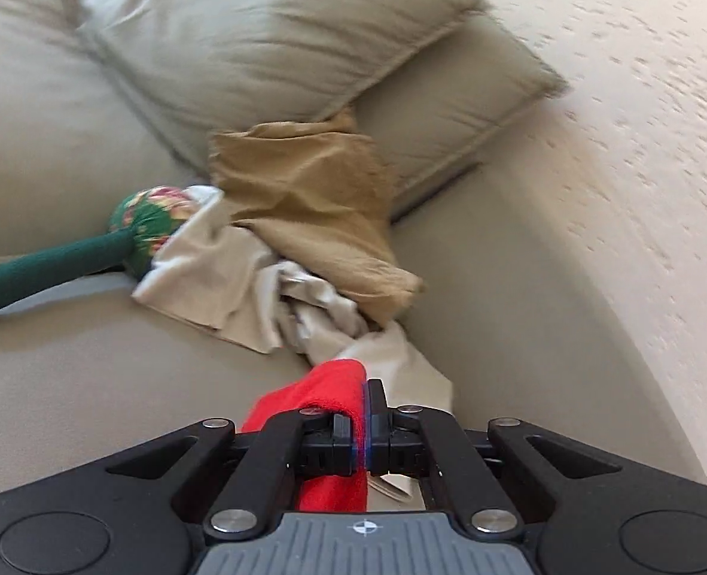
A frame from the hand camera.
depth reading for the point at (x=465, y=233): 62 centimetres
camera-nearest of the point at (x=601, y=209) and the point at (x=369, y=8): the point at (x=369, y=8)
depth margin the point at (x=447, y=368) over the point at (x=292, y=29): 13 centimetres
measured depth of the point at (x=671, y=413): 53 centimetres
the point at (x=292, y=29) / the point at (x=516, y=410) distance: 56 centimetres
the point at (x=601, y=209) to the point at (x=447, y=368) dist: 36 centimetres
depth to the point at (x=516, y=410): 56 centimetres
